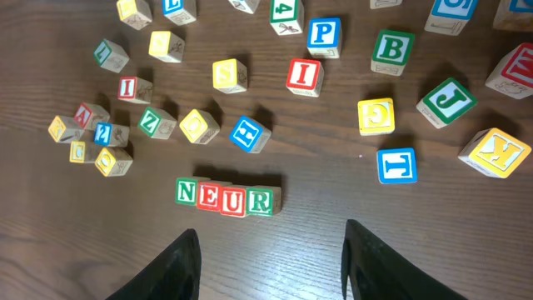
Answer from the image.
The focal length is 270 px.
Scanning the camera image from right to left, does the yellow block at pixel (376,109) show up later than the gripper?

no

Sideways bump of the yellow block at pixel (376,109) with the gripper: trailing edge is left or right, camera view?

left

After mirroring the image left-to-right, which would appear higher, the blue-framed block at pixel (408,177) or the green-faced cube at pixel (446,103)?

the green-faced cube

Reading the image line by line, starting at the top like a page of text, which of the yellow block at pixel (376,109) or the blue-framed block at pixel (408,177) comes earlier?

the yellow block

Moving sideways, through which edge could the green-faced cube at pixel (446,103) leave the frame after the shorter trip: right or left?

right

